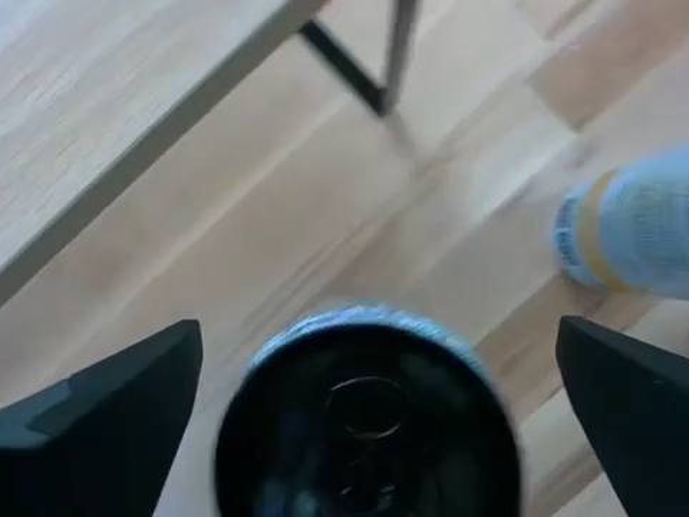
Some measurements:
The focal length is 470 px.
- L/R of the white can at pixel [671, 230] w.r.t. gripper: Right
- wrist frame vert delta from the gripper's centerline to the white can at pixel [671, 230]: 1.7 cm up
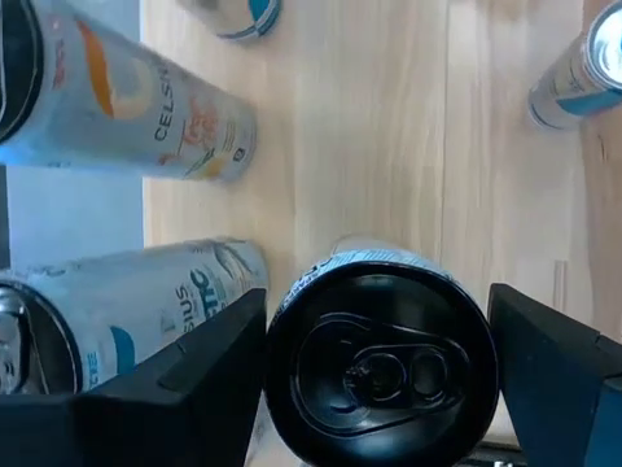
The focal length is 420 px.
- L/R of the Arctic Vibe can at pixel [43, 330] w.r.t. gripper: Left
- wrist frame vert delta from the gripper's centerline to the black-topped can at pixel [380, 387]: 0.7 cm down
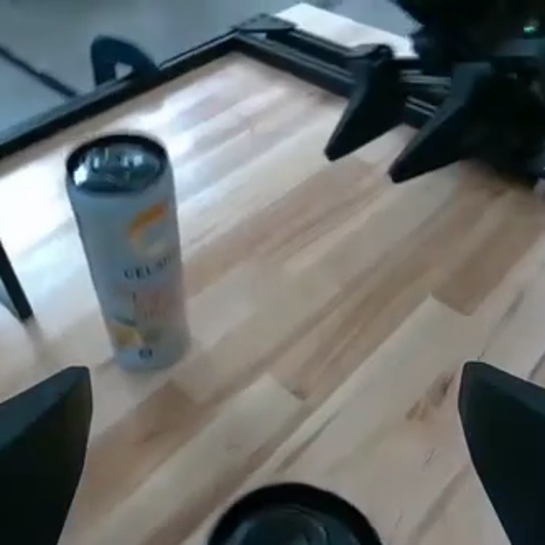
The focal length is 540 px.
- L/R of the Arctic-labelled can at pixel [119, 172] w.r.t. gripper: Left
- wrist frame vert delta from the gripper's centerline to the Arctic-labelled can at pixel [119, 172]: 2.4 cm up
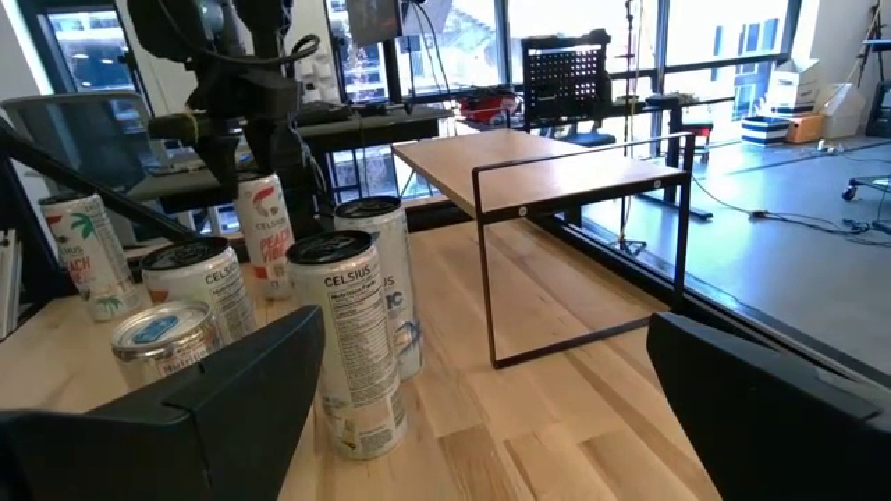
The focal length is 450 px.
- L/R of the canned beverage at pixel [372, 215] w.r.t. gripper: Left
